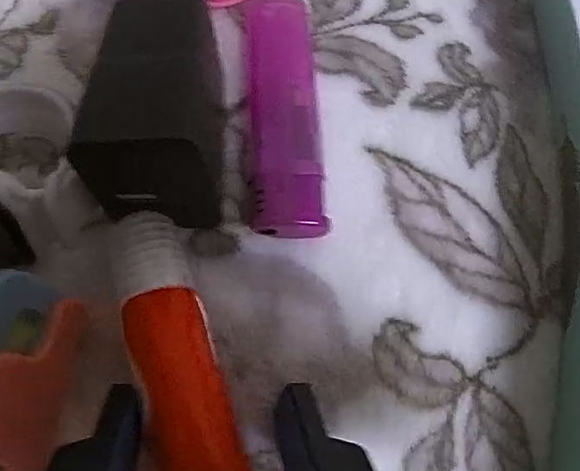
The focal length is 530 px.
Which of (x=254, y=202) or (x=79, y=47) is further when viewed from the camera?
(x=79, y=47)

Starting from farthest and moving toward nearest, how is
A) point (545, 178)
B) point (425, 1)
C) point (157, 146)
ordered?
point (425, 1) > point (545, 178) > point (157, 146)

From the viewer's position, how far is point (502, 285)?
0.136 meters

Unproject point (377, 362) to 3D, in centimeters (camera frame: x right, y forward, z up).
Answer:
(2.2, 12.9, -3.1)

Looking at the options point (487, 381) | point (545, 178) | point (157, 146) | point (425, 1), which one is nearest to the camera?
point (157, 146)

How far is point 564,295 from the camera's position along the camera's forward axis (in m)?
0.135

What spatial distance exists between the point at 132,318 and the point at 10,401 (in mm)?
34

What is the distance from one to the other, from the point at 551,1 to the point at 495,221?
7.9 centimetres

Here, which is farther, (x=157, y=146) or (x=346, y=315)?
(x=346, y=315)

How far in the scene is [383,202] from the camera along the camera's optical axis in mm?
144

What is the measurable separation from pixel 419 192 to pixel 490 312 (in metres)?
0.038

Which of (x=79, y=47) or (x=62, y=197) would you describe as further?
(x=79, y=47)

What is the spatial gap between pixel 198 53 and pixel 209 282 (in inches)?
2.28

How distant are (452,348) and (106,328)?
9.0cm

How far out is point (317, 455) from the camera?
8.8 centimetres

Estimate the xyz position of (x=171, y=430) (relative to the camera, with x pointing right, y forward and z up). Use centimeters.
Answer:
(-2.4, 10.3, -4.0)

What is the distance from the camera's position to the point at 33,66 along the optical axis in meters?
0.162

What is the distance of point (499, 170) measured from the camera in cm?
14.8

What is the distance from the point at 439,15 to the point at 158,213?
11.9 cm

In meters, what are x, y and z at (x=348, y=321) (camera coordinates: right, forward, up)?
(0.015, 0.133, -0.021)

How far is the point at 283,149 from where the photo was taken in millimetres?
140

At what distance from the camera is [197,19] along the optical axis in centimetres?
12.1

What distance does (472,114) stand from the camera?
155mm
